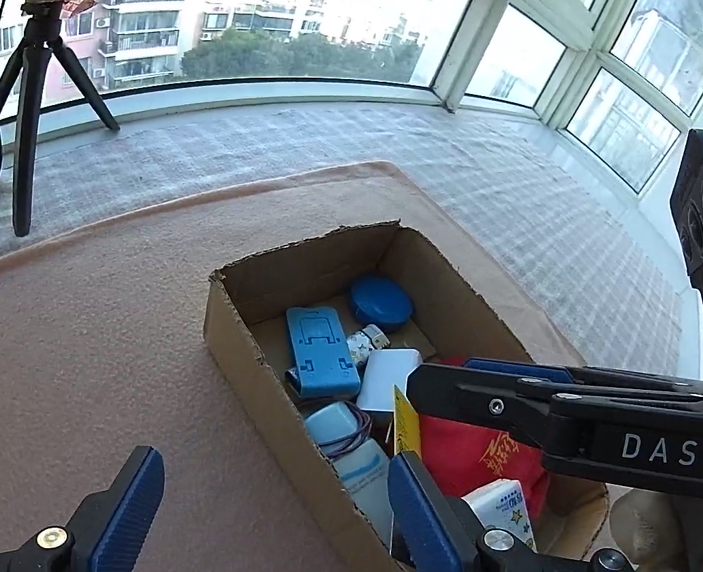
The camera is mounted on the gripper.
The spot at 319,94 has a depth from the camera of 62 centimetres.
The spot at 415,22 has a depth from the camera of 68 centimetres.
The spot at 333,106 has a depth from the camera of 63 centimetres.
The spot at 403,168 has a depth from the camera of 56 centimetres.
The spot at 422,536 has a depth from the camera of 8 centimetres.
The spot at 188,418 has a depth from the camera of 22 centimetres.
